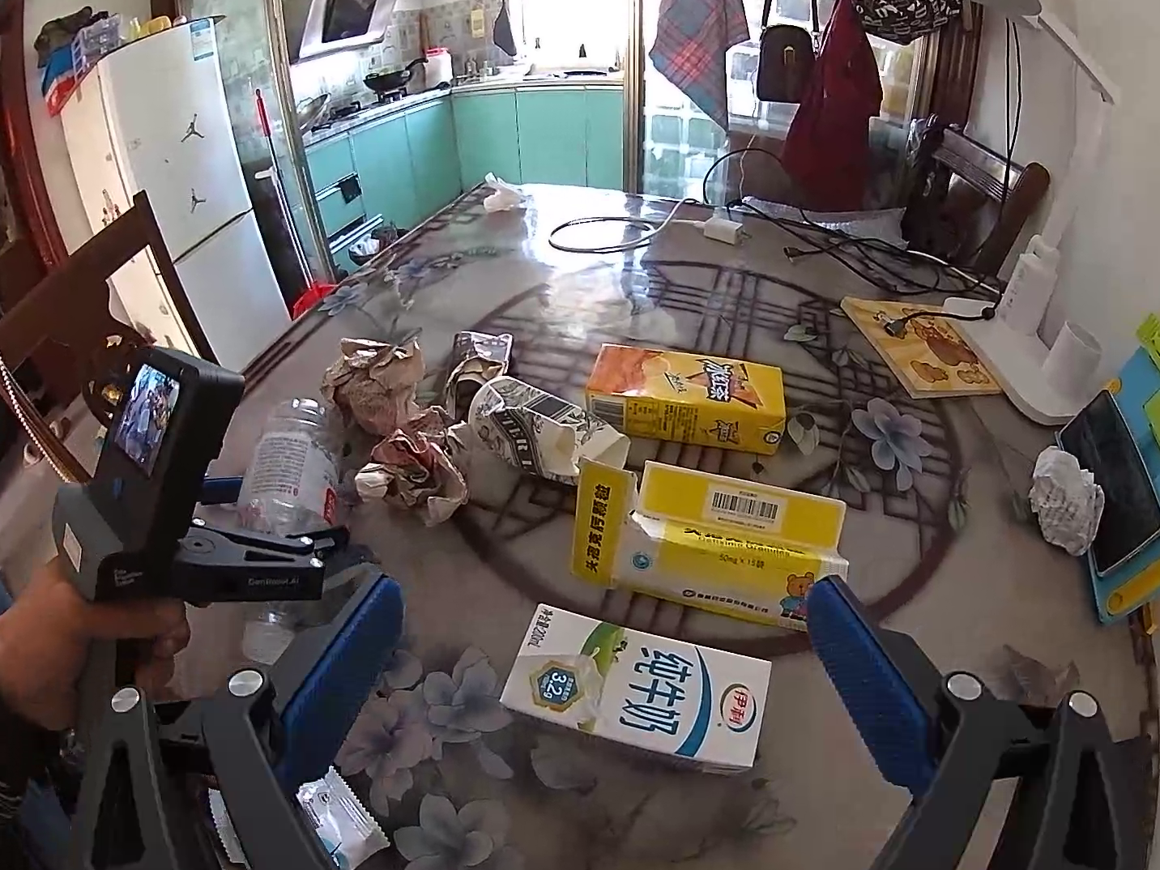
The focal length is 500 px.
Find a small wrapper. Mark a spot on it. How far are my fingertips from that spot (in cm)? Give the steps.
Where the fingertips would meet: at (608, 580), depth ≈ 12.9 cm
Small wrapper: at (537, 432), depth ≈ 27.4 cm
Ahead = object depth - fingertip depth = 27.4 - 12.9 = 14.5 cm
Right of the fingertips ≈ -3.8 cm
Down from the fingertips ≈ -4.2 cm
Distance = sqrt(ahead^2 + right^2 + down^2) = sqrt(14.5^2 + (-3.8)^2 + (-4.2)^2) = 15.6 cm
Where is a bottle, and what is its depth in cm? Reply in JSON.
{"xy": [1023, 318], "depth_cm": 40.8}
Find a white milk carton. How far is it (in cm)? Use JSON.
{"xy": [690, 702], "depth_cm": 18.6}
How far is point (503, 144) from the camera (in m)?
2.47
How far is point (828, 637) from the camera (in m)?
0.10
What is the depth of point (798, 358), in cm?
41.1
